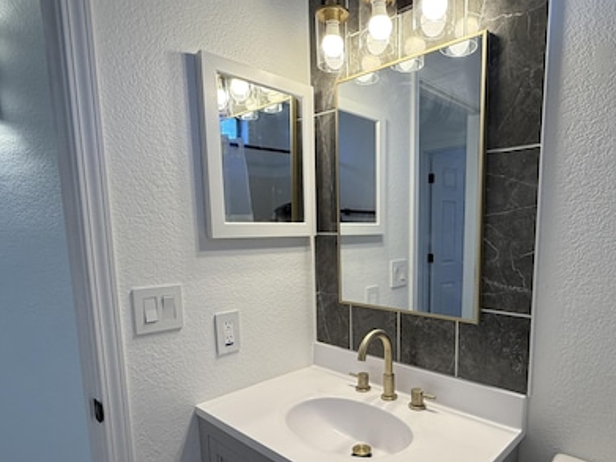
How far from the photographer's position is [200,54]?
121cm

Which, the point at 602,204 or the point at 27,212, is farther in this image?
the point at 27,212

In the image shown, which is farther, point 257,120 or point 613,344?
point 257,120

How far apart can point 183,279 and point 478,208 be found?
2.69 feet

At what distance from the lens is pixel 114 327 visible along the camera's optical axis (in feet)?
3.49

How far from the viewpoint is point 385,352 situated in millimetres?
1149

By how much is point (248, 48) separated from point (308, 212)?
510mm

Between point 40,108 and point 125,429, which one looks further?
point 40,108

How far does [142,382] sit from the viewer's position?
1112 mm

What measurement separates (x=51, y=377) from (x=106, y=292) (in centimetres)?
112

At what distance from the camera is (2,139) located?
1.83 meters

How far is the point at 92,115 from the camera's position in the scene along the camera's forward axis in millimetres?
1061

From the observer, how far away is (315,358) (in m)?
1.48

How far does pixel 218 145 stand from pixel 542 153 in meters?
0.85

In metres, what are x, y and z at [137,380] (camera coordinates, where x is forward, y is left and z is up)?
(1.10, 0.43, -0.40)

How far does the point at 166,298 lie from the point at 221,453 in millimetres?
457

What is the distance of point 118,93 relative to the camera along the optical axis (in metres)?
1.11

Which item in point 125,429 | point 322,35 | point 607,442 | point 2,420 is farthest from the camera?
point 2,420

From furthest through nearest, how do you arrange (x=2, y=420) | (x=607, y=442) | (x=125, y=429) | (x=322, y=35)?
(x=2, y=420) > (x=322, y=35) > (x=125, y=429) > (x=607, y=442)

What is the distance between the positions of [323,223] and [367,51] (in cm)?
55

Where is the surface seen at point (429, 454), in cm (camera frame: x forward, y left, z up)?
(83, -28, -51)

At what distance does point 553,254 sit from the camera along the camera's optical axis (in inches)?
35.0

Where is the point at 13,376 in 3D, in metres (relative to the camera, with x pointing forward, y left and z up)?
(1.79, 1.16, -0.61)
